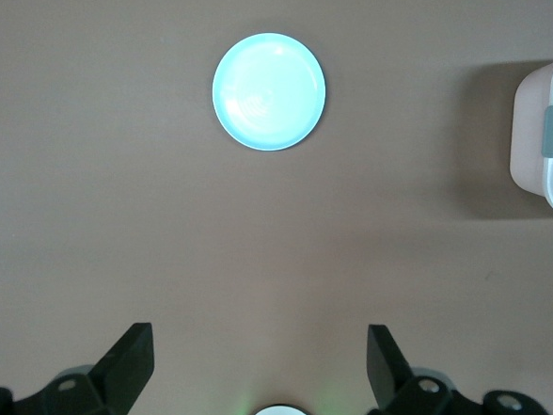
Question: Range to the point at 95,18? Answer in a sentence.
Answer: Along the camera's viewing axis, the point at 95,18 is 608 millimetres out.

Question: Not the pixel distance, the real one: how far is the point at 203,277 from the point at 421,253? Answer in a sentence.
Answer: A straight line from the point at 203,277 to the point at 421,253 would be 398 millimetres long.

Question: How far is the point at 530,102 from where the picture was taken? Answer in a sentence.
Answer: Measured from the camera, the point at 530,102 is 515 millimetres away.

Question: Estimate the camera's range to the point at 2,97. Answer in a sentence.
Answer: The camera depth at the point at 2,97 is 645 millimetres.

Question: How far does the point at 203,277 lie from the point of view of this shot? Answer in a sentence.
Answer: The distance between the lens and the point at 203,277 is 679 millimetres.

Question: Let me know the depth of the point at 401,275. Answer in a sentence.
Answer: The camera sees the point at 401,275 at a depth of 651 millimetres.

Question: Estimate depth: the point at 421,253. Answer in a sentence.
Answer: The point at 421,253 lies at roughly 641 millimetres from the camera.

